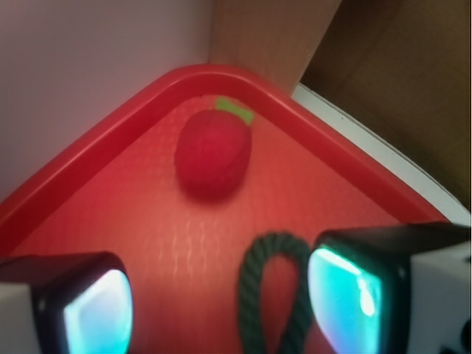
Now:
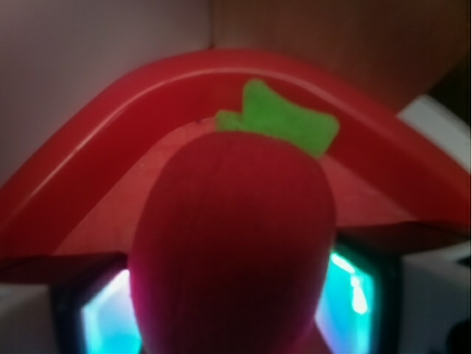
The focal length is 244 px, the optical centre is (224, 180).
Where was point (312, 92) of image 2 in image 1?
[251, 85]
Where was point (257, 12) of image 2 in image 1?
[230, 49]
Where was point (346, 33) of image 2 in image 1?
[264, 61]
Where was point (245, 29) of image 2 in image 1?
[224, 56]
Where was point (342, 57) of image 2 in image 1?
[264, 71]
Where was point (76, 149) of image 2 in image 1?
[151, 97]
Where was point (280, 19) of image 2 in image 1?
[239, 53]
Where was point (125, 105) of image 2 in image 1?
[171, 83]
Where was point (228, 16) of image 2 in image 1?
[217, 50]
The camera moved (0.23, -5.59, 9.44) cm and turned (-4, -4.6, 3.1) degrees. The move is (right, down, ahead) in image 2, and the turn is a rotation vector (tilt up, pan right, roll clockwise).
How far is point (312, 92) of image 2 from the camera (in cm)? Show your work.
Same point in image 1: (251, 85)
Lens distortion: small
Corrected for the turn = (251, 85) rotated by (4, 4.6, -3.1) degrees = (266, 62)
Disparity in x = 266 - 312 = -46 px
Pixels from centre = 266 - 224 = 42 px
Depth = (focal length · move right - pixels from centre · move ahead) / disparity = (244 · 0.23 - 42 · 9.44) / (-46) = (56.12 - 396.48) / (-46) = -340.36 / (-46) = 7.4 cm
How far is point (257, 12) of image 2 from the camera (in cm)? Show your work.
Same point in image 1: (230, 49)
Lens distortion: too large to triangulate
Depth ≈ 7.5 cm
